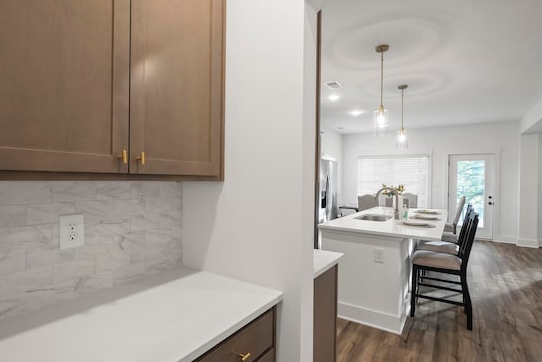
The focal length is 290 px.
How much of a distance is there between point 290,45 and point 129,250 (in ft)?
3.66

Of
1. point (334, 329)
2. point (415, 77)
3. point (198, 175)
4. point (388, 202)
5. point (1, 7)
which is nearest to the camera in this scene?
point (1, 7)

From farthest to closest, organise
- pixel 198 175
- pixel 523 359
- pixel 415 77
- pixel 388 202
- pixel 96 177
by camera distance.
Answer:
pixel 388 202 > pixel 415 77 > pixel 523 359 > pixel 198 175 > pixel 96 177

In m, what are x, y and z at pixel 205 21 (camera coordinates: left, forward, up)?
(0.28, 1.21, 0.67)

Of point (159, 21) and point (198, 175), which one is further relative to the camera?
point (198, 175)

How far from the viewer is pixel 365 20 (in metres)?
2.39

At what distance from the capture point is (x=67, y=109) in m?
0.79

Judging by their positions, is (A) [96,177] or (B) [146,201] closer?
(A) [96,177]

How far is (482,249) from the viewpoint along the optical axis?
18.3 feet

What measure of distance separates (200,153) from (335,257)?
3.15ft

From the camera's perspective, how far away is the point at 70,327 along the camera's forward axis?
887 millimetres

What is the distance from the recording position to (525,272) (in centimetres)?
413

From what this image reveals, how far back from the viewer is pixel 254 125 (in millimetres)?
1241

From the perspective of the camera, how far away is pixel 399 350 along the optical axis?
2.26 meters

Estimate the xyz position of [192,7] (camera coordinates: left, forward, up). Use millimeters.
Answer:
(315, 1149, 695)

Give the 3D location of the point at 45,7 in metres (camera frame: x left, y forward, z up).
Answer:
(0.59, 0.75, 0.46)

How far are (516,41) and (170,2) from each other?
315 centimetres

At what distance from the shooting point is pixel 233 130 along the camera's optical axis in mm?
1308

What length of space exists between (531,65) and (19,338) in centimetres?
466

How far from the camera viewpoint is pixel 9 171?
696 mm

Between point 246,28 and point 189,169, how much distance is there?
0.67 metres

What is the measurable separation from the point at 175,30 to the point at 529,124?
6.46 meters
